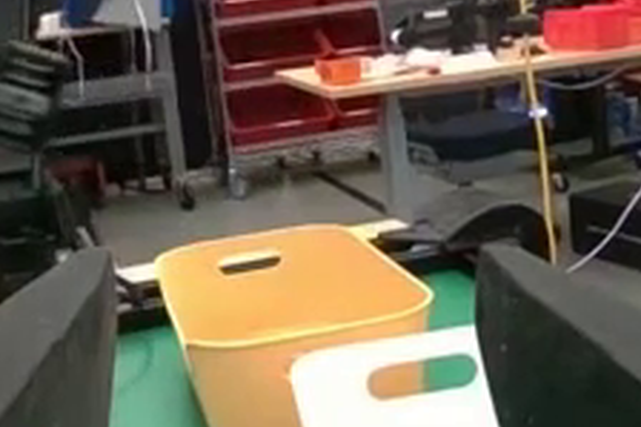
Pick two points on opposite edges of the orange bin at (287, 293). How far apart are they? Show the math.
Real size ≈ 14.0 cm
Opposite edges: (190, 370), (429, 290)
Size in the image = √((429 - 190)² + (370 - 290)²) = 252 px
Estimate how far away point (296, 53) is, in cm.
367.4
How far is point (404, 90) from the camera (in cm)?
252.0
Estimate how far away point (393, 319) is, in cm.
47.6
